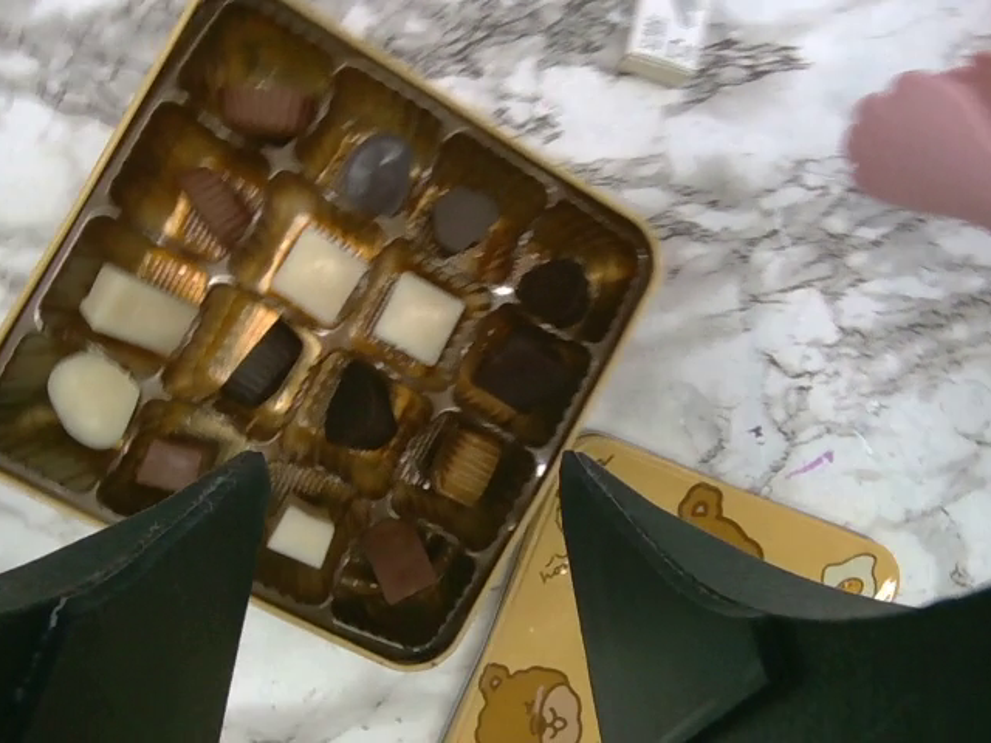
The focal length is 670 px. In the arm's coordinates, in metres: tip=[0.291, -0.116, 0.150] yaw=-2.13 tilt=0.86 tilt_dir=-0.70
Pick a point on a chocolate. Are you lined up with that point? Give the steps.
Chocolate: pixel (358, 417)
Spot straight below the gripper: (377, 425)
Gap right in the image ~ -0.007 m
Gap up in the image ~ 0.004 m
Image right, in the arm's axes = (cos(yaw), sin(yaw)) = (cos(-2.13), sin(-2.13)) = (-0.531, -0.848)
Image up, in the arm's axes = (-sin(yaw), cos(yaw)) = (0.848, -0.531)
Move = gap right * image right + gap up * image up = -0.007 * (-0.531, -0.848) + 0.004 * (0.848, -0.531) = (0.007, 0.004) m
Goal = tip + move = (0.291, -0.116) + (0.007, 0.004) = (0.298, -0.112) m
Distance to move = sqrt(0.007**2 + 0.004**2) = 0.008 m
Lined up (within 0.02 m)? 0.008 < 0.02, so yes
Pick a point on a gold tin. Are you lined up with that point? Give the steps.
Gold tin: pixel (248, 45)
Spot straight below the gripper: (377, 425)
Gap right in the image ~ -0.044 m
Gap up in the image ~ 0.133 m
Image right, in the arm's axes = (cos(yaw), sin(yaw)) = (cos(-2.13), sin(-2.13)) = (-0.531, -0.848)
Image up, in the arm's axes = (-sin(yaw), cos(yaw)) = (0.848, -0.531)
Move = gap right * image right + gap up * image up = -0.044 * (-0.531, -0.848) + 0.133 * (0.848, -0.531) = (0.136, -0.033) m
Goal = tip + move = (0.291, -0.116) + (0.136, -0.033) = (0.427, -0.149) m
Distance to move = sqrt(0.136**2 + (-0.033)**2) = 0.140 m
Lined up (within 0.02 m)? 0.140 >= 0.02, so no
